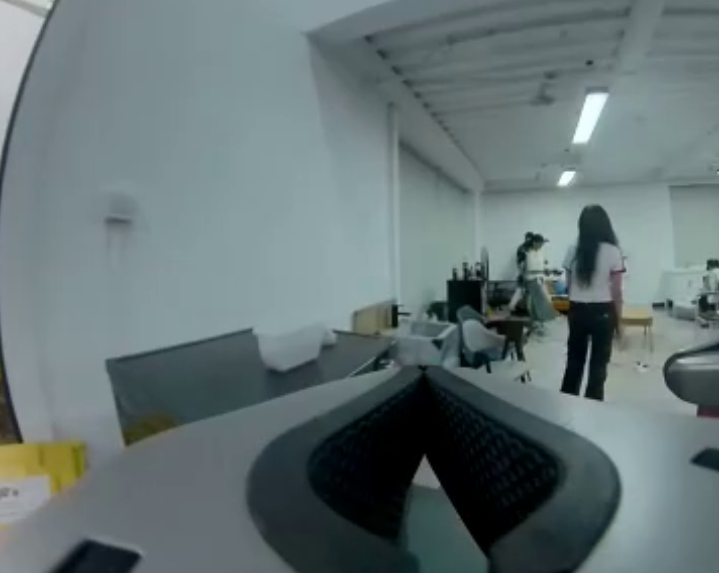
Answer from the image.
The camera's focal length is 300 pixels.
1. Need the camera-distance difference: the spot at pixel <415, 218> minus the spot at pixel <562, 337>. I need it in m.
-0.69 metres.
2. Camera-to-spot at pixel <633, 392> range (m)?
2.26 metres.
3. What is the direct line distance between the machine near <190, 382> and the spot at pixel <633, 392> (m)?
3.47 metres.
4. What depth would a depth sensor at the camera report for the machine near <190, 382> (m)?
0.64 metres.
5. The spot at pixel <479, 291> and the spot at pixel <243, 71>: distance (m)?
3.08 metres.
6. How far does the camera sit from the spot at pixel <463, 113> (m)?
2.90 metres.
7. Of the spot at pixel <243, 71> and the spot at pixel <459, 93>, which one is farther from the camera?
The spot at pixel <459, 93>.
